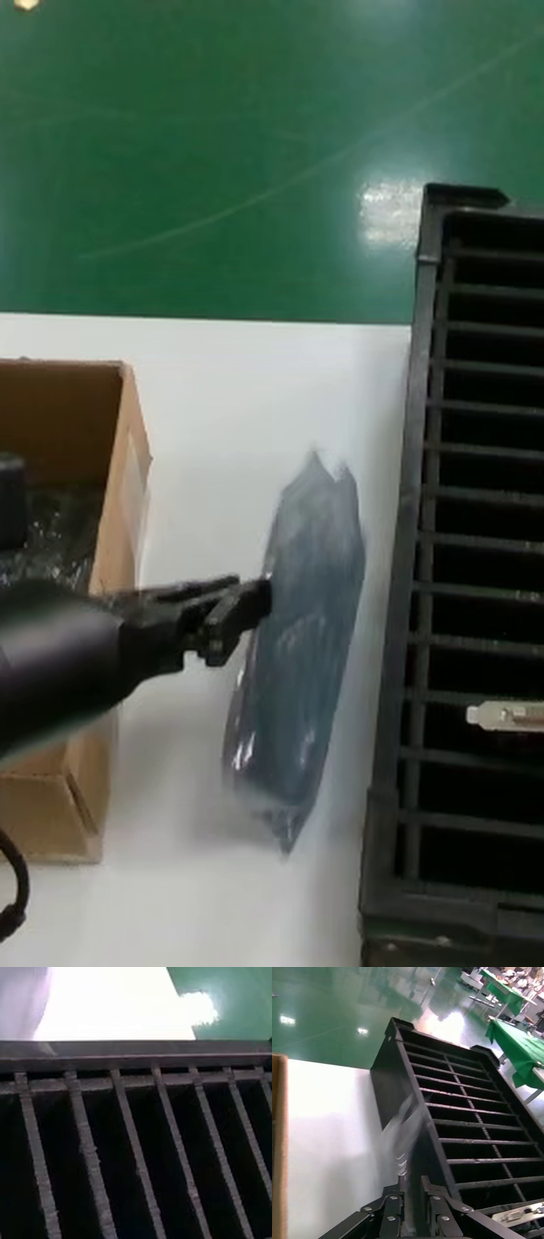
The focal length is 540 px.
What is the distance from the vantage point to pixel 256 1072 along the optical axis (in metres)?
0.499

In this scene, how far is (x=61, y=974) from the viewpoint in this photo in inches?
23.11

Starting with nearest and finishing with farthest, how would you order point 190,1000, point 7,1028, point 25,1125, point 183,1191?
point 25,1125, point 183,1191, point 7,1028, point 190,1000

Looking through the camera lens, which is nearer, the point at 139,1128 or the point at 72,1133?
the point at 72,1133

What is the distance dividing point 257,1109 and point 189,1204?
0.134 m

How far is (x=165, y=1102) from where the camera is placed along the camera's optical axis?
0.431 metres

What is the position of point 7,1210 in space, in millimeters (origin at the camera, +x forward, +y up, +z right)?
(384, -77, -92)

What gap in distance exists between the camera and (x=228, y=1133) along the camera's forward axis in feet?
1.577

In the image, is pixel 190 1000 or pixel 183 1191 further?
pixel 190 1000

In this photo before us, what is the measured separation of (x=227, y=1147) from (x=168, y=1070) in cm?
9.1

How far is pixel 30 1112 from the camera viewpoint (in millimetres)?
368

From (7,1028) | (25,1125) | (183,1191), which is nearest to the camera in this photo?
(25,1125)

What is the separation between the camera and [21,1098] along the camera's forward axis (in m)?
0.365

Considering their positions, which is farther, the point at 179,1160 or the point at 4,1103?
the point at 179,1160

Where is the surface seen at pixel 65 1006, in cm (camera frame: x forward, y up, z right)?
(57.3, 10.5, -7.7)

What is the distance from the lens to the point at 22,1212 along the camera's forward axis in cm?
37.2

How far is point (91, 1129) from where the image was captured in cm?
42.5

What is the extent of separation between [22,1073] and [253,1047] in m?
0.219

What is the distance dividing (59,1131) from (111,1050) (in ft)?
0.234

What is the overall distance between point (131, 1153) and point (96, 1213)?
5.4cm

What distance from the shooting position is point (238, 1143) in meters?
0.474

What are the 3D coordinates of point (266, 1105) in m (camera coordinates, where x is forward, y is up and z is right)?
(0.497, -0.001, 0.115)

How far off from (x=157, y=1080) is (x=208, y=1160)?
0.079 m
